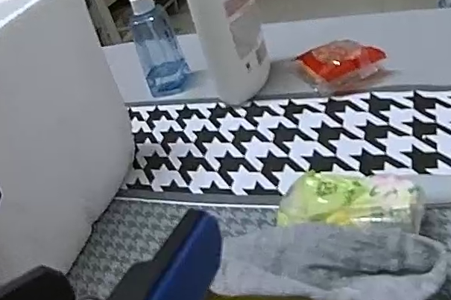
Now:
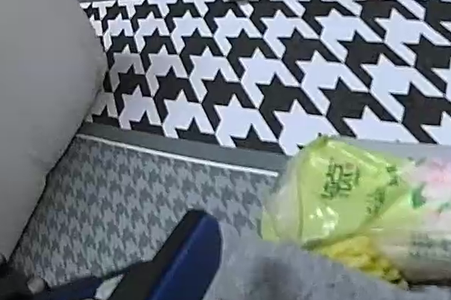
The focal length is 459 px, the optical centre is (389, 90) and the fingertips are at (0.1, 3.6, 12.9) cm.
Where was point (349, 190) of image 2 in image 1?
[331, 193]
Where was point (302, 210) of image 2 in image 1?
[306, 201]
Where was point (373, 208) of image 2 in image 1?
[347, 199]
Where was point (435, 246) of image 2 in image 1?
[385, 214]
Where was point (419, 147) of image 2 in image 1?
[371, 175]
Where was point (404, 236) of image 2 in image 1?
[366, 211]
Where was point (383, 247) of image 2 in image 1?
[354, 219]
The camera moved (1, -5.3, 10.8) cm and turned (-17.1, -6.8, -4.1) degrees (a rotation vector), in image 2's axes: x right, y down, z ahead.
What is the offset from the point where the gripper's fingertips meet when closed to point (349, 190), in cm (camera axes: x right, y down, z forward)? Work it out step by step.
Match in image 1: (331, 193)
Lens distortion: small
Corrected for the turn = (331, 193) rotated by (17.1, 6.8, 4.1) degrees = (385, 52)
Parallax in y = 52 - 190 = -138 px
Pixels from centre = 52 - 90 = -38 px
Depth = (focal length * move down - pixels from centre * move ahead) / parallax = (459 * (-5.3) - (-38) * 10.8) / (-138) = (-2432.7 - (-410.4)) / (-138) = -2022.3 / (-138) = 14.7 cm
Right of the camera = (x - centre x) * depth / focal length = (349 - 389) * 14.7 / 459 = -1.3 cm
Down from the camera = (y - centre y) * depth / focal length = (190 - 90) * 14.7 / 459 = 3.2 cm
Offset = (right, down, depth) - fingertips = (-1.3, 3.2, 14.7) - (0.1, 3.6, 12.9) = (-1.4, -0.4, 1.8) cm
Would closing now pinch that exact spot? no
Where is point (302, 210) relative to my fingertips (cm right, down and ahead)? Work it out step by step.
Match in image 1: (306, 201)
Lens distortion: small
Corrected for the turn = (306, 201) rotated by (17.1, 6.8, 4.1) degrees = (360, 57)
Parallax in y = 57 - 210 = -153 px
Pixels from centre = 57 - 90 = -33 px
Depth = (focal length * move down - pixels from centre * move ahead) / parallax = (459 * (-5.3) - (-33) * 10.8) / (-153) = (-2432.7 - (-356.4)) / (-153) = -2076.3 / (-153) = 13.6 cm
Right of the camera: about -2.7 cm
Down from the camera: about 3.7 cm
Offset = (right, down, depth) - fingertips = (-2.7, 3.7, 13.6) - (0.1, 3.6, 12.9) = (-2.8, 0.1, 0.7) cm
Would closing now pinch that exact spot? maybe
